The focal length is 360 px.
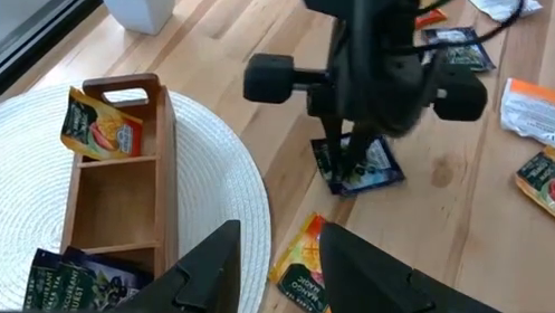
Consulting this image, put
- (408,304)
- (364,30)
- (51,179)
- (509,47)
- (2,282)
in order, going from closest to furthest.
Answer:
(408,304)
(364,30)
(2,282)
(51,179)
(509,47)

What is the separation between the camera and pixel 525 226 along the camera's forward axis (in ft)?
1.087

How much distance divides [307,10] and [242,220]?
1.050 feet

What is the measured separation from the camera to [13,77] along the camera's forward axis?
0.417 m

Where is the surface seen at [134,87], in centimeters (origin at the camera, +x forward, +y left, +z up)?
(33.8, 13.6, 6.5)

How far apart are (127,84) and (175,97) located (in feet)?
0.250

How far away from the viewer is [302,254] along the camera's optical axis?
0.309m

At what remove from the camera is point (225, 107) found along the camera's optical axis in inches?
15.86

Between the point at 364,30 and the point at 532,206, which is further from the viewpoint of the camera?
the point at 532,206

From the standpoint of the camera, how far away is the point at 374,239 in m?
0.320

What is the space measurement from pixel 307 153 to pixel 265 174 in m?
0.050

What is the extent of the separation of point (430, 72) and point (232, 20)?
0.323 metres

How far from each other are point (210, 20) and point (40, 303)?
39.1 cm

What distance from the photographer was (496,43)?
0.490 meters

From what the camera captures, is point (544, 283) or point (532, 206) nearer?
point (544, 283)

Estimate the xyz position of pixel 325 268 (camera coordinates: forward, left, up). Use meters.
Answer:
(0.098, -0.013, -0.031)

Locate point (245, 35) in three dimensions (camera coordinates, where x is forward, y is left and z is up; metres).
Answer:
(0.473, 0.043, 0.155)

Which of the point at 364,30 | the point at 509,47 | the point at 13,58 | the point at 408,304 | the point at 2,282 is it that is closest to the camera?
the point at 408,304

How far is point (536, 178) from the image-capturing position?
1.190 feet

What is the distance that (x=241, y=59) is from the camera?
0.447 metres

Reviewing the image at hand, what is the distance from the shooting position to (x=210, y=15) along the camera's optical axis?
49.5 cm

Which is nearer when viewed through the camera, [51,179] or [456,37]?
[51,179]

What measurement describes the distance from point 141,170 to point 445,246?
273mm
